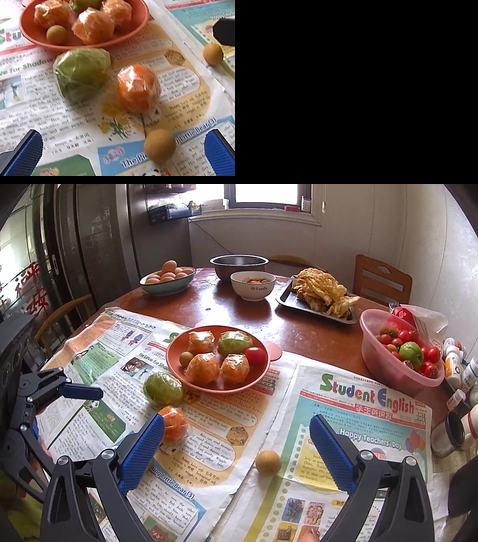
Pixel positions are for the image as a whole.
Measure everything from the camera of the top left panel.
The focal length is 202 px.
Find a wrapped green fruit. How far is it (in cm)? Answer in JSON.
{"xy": [82, 73], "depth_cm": 16.1}
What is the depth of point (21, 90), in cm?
18.1
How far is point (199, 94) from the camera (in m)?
0.198
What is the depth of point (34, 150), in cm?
9.7
